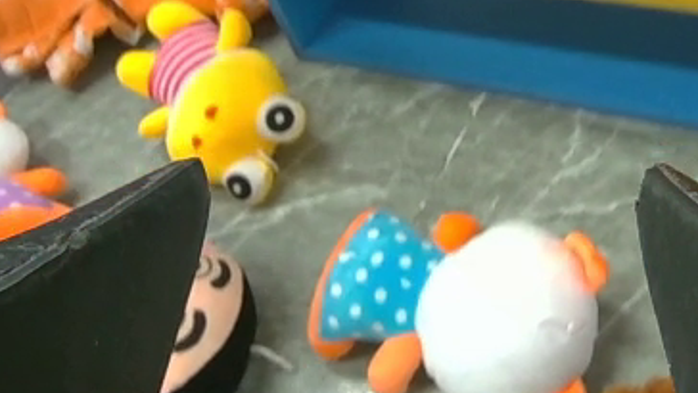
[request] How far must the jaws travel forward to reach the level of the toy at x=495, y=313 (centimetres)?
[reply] 10.2 centimetres
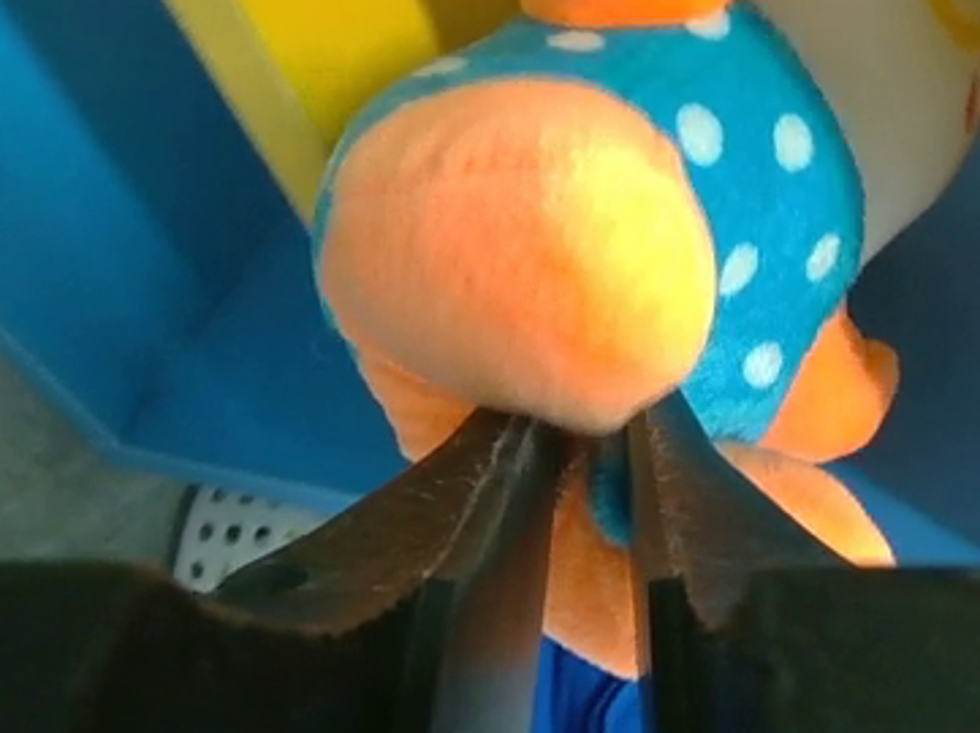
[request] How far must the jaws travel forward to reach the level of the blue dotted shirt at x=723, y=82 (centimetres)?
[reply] 2.5 centimetres
